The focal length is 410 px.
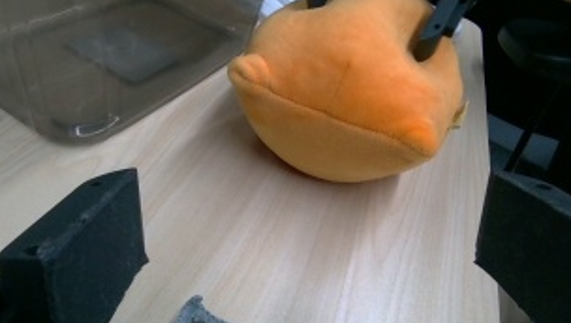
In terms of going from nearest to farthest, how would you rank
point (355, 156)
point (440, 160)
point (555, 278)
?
point (555, 278) < point (355, 156) < point (440, 160)

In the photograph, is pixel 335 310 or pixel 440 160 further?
pixel 440 160

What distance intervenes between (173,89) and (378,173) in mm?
145

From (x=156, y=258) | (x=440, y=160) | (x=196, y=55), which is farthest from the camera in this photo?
(x=440, y=160)

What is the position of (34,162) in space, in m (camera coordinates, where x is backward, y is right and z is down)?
(-0.215, -0.135, 0.001)

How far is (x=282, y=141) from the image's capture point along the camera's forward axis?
0.230 m

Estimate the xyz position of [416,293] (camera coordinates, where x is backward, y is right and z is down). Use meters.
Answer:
(-0.216, 0.069, 0.070)

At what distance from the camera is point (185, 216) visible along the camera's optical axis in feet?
0.703

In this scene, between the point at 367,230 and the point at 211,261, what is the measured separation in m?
0.093

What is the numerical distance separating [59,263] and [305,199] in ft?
0.617

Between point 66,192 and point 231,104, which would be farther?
point 231,104

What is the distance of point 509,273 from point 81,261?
3.35 inches

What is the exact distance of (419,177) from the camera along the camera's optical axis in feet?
0.932

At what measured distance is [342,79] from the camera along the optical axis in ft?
0.647

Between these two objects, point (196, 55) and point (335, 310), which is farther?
point (196, 55)

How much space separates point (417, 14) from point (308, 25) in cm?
6.1

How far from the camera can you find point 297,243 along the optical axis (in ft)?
0.723

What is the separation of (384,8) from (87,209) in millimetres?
183

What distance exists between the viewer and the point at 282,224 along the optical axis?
227 millimetres

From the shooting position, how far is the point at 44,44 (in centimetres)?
18.3

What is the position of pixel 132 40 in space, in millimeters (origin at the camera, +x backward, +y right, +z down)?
(-209, -80, -63)

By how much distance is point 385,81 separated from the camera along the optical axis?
0.640 ft

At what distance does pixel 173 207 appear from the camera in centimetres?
21.7
